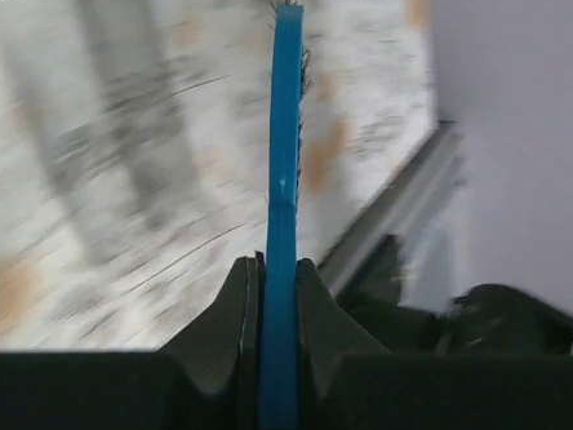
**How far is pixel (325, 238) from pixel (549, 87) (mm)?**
roughly 333 mm

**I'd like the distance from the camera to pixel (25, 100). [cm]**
It's about 19.4 cm away.

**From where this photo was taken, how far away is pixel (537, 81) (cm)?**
56.8 cm, roughly.

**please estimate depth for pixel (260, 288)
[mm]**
I'd say 115 mm.

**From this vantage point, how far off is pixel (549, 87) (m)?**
0.566 m from the camera.

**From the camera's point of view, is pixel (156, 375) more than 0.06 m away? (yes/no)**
No

